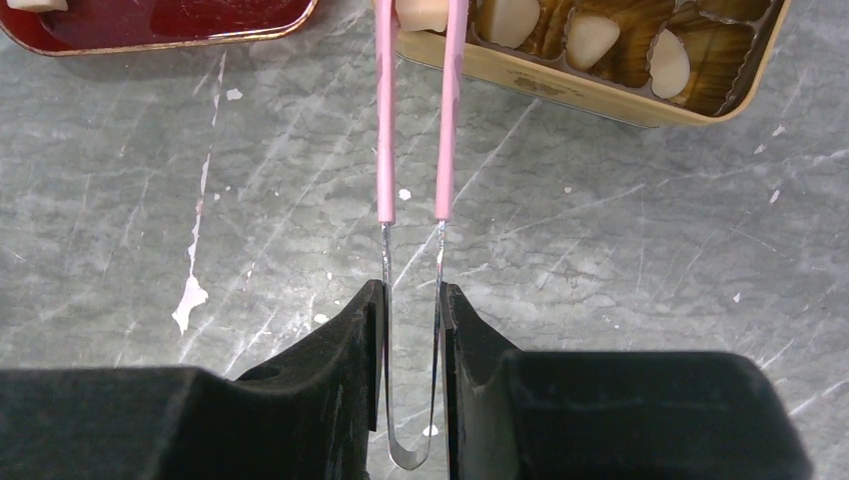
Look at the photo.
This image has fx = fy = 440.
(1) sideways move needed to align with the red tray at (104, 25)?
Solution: left: 174 millimeters
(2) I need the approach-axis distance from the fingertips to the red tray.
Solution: 158 millimeters
